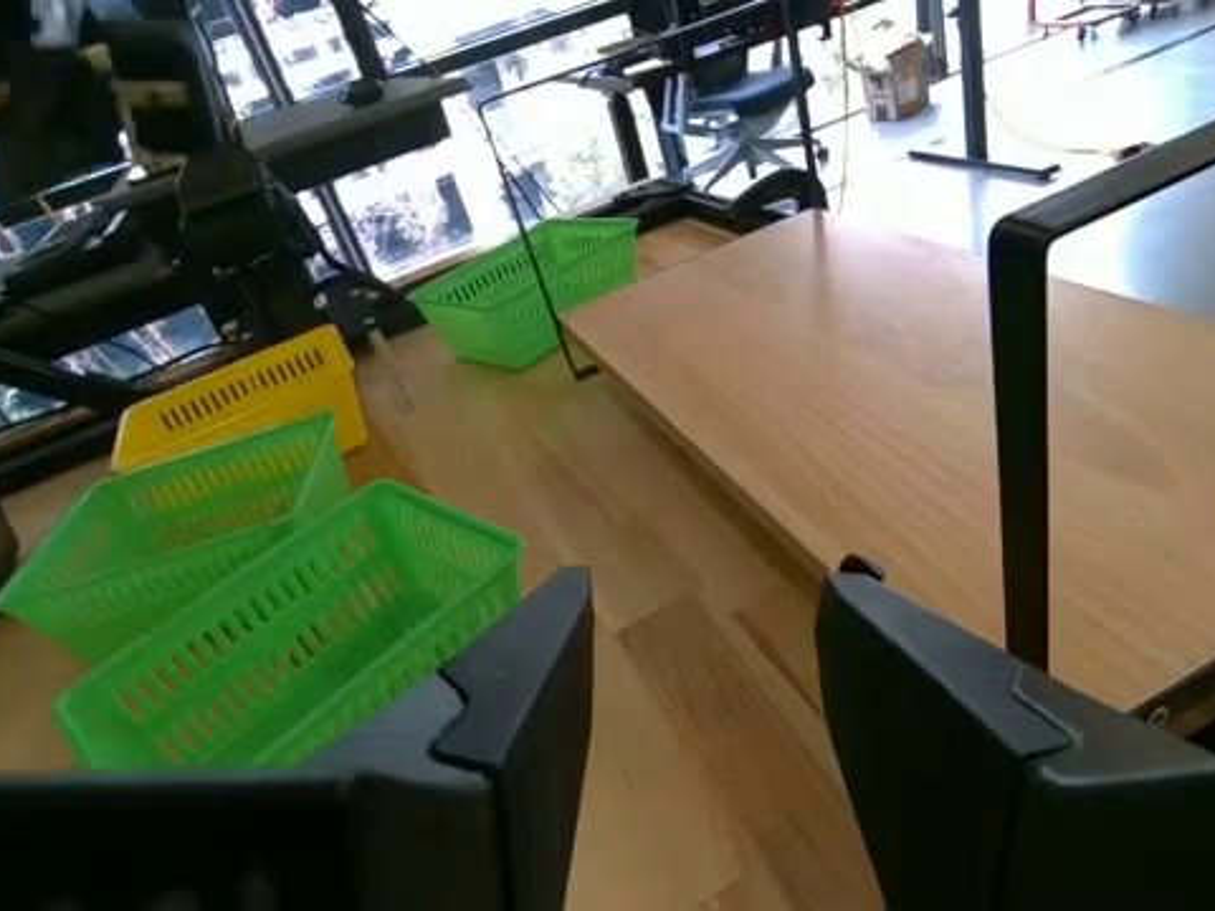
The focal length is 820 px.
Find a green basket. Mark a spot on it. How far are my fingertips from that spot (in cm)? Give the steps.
Where the fingertips would meet: pixel (710, 598), depth ≈ 10.9 cm
Green basket: pixel (170, 522), depth ≈ 46.9 cm
Forward = object depth − fingertip depth = 46.9 − 10.9 = 36.0 cm
Right of the fingertips ≈ -27.5 cm
Down from the fingertips ≈ 1.8 cm
Straight-line distance = √(forward² + right² + down²) = √(36.0² + (-27.5)² + 1.8²) = 45.3 cm
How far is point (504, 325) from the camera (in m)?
0.562
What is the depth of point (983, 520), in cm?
26.7
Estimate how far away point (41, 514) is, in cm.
59.8
